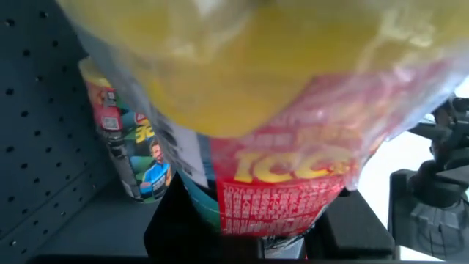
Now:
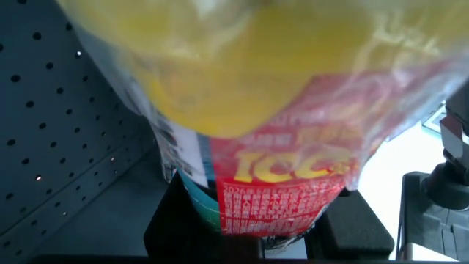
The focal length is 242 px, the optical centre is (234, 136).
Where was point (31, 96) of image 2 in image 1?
out of view
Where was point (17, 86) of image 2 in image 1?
out of view
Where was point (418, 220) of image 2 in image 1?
[406, 220]
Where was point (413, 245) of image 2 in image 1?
[403, 246]
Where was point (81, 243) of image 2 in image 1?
out of view
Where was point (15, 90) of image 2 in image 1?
out of view
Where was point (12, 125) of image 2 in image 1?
out of view
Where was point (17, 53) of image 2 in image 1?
out of view
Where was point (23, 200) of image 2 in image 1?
out of view
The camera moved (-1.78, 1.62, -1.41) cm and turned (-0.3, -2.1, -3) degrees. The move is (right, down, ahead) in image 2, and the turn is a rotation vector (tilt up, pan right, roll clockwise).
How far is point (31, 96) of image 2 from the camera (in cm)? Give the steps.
In image 1: out of view, so can't triangulate
Estimated depth ≈ 20.7 cm
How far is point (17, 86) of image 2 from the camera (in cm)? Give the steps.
In image 1: out of view, so can't triangulate
Estimated depth ≈ 19.5 cm
